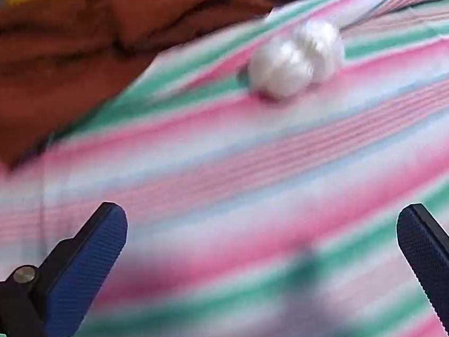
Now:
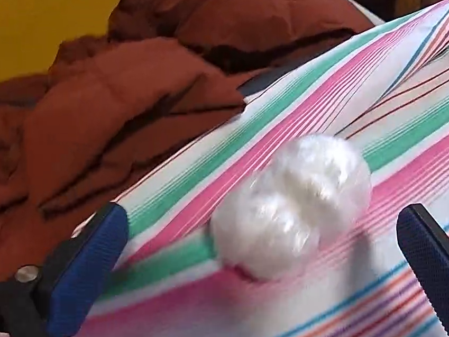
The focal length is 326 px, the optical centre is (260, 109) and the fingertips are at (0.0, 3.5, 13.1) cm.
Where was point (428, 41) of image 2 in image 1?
out of view
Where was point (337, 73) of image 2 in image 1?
[327, 6]
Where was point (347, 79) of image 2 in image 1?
[336, 7]
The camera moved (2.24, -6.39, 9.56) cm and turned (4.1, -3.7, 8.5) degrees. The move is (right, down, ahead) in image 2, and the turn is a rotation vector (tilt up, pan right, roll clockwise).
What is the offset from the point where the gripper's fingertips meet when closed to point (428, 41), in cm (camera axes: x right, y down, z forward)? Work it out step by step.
Same point in image 1: out of view, so can't triangulate
Depth by eye ≈ 19.0 cm
Right of the camera ≈ 11.0 cm
Down from the camera ≈ -4.5 cm
From the fingertips = (right, down, depth) − fingertips = (11.0, -4.5, 19.0) − (0.0, 3.5, 13.1) = (11.0, -8.0, 5.9) cm
If I closed now, would that point be between the fingertips? no
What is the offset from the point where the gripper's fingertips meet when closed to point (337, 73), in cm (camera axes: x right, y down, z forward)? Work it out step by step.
Same point in image 1: (327, 6)
Lens distortion: too large to triangulate
Depth by eye ≈ 18.9 cm
Right of the camera = (x − centre x) × depth ÷ focal length = (337 − 260) × 18.9 ÷ 326 = 4.5 cm
Down from the camera = (y − centre y) × depth ÷ focal length = (73 − 109) × 18.9 ÷ 326 = -2.1 cm
From the fingertips = (right, down, depth) − fingertips = (4.5, -2.1, 18.9) − (0.0, 3.5, 13.1) = (4.5, -5.6, 5.8) cm
If I closed now, would that point be between the fingertips? no
